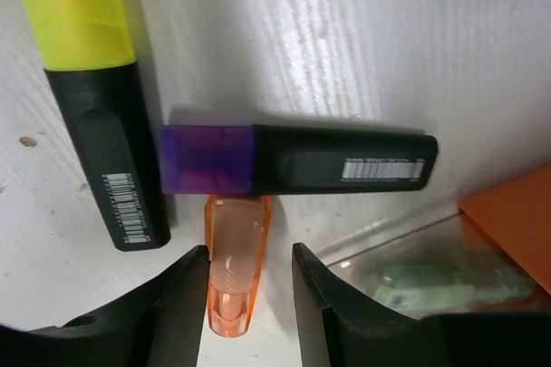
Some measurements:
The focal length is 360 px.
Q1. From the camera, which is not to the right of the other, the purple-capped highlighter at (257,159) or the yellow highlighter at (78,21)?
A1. The yellow highlighter.

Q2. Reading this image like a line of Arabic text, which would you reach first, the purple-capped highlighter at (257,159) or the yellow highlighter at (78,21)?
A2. The purple-capped highlighter.

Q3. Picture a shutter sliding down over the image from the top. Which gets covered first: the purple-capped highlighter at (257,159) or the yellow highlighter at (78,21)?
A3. The yellow highlighter.

